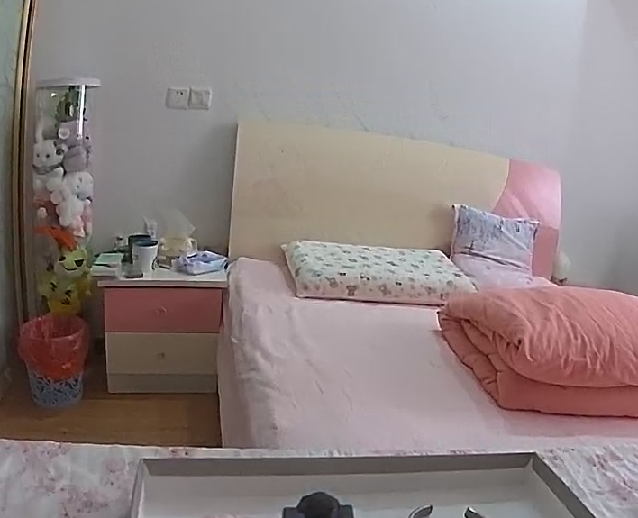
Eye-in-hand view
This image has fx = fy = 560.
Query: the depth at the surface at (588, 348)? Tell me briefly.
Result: In this image, the depth of the surface at (588, 348) is roughly 122.1 cm.
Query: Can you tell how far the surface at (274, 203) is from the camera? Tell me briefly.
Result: The surface at (274, 203) sits 221.4 cm from the camera.
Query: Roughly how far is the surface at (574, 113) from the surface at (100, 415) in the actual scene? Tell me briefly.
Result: From the surface at (574, 113) to the surface at (100, 415) it is 247.9 cm.
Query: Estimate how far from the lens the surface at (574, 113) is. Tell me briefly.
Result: The surface at (574, 113) sits 246.2 cm from the camera.
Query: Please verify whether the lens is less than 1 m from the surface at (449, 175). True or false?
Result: false
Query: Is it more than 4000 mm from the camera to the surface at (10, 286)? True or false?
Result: false
